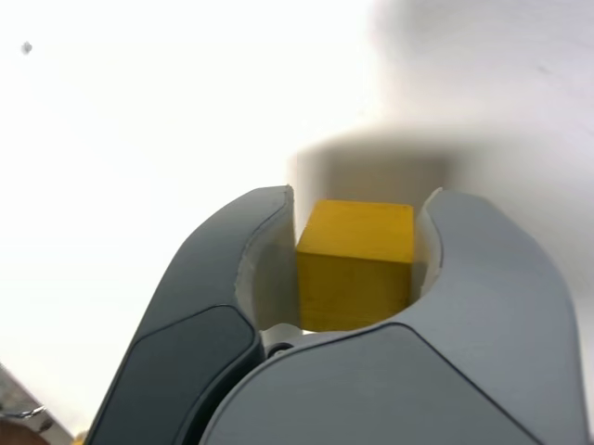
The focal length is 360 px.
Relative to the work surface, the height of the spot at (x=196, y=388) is 0.131 m.
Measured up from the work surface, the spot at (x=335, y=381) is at 0.129 m.
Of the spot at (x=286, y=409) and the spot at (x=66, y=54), the spot at (x=66, y=54) is lower.
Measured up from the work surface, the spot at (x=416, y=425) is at 0.134 m.
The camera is 0.163 m above the work surface.
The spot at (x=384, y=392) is 0.130 m above the work surface.
